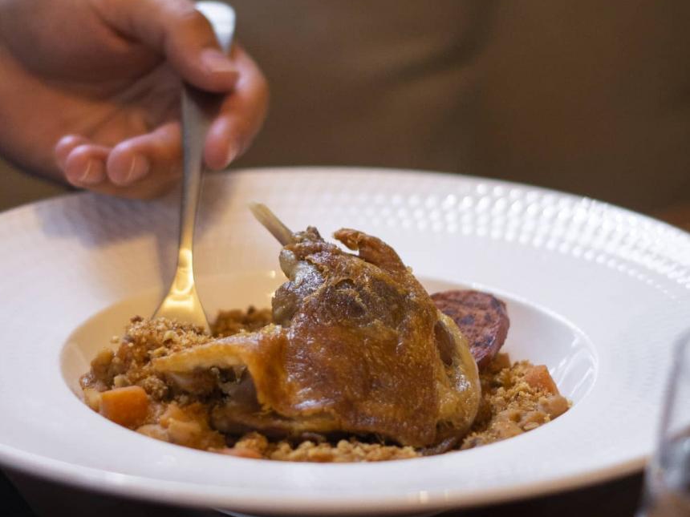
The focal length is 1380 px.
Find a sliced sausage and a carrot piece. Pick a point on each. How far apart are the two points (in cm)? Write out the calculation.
Sliced sausage: at (476, 321), depth ≈ 51.2 cm
Carrot piece: at (124, 405), depth ≈ 45.3 cm
Offset in the image plane ≈ 12.5 cm
Depth offset = 51.2 − 45.3 = 5.9 cm
Total distance = √(offset in the image plane² + depth offset²) = √(12.5² + 5.9²) = 13.8 cm
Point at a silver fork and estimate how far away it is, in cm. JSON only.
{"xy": [192, 177], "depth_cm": 57.3}
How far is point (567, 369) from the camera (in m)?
0.495
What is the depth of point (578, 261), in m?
0.550
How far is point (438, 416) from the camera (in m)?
0.440
